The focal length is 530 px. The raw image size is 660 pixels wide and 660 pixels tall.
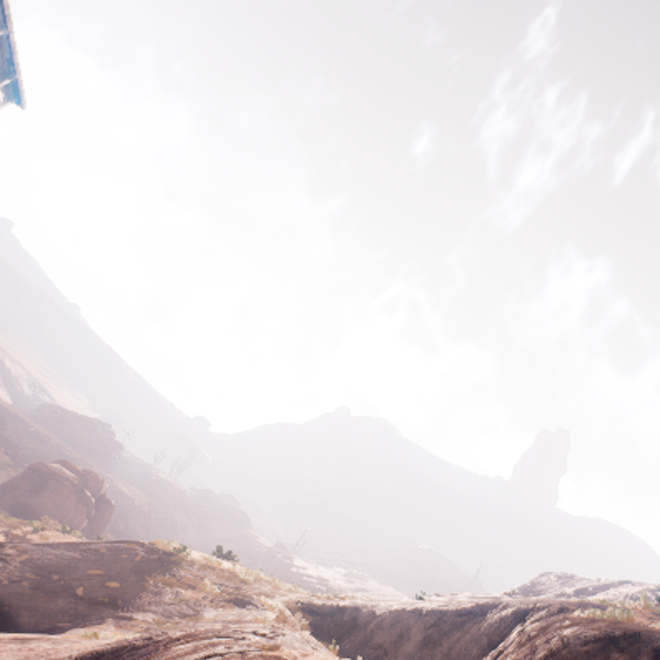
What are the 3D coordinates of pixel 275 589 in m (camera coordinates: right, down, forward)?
(-1.86, 9.73, 21.00)

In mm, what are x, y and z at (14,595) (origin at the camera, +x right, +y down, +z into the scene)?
(-8725, 7432, 16511)

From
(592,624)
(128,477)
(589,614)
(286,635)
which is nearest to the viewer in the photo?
(286,635)

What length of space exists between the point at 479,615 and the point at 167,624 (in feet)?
28.9

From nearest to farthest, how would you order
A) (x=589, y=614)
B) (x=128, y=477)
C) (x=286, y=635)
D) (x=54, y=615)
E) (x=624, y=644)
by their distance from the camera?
(x=286, y=635) < (x=624, y=644) < (x=589, y=614) < (x=54, y=615) < (x=128, y=477)

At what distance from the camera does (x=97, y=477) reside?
49058 mm

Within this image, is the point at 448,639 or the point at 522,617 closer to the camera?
the point at 522,617

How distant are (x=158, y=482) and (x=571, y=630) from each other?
7728 centimetres

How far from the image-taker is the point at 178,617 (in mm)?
16548

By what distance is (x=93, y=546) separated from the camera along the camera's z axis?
20.9 metres

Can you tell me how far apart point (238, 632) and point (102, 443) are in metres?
74.1

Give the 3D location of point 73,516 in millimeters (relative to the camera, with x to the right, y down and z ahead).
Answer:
(-19383, 14253, 44568)

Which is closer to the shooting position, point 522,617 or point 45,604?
point 522,617

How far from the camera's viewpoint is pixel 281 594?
66.8 feet

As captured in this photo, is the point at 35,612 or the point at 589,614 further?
the point at 35,612

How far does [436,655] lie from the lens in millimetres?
14629

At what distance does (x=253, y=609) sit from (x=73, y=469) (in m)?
36.1

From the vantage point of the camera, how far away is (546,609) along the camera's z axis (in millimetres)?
12523

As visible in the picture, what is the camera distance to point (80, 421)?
74861mm

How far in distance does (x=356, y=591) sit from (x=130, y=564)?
189 ft

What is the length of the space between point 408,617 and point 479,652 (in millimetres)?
3935

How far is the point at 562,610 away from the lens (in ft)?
37.7

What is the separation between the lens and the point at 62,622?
1560 centimetres
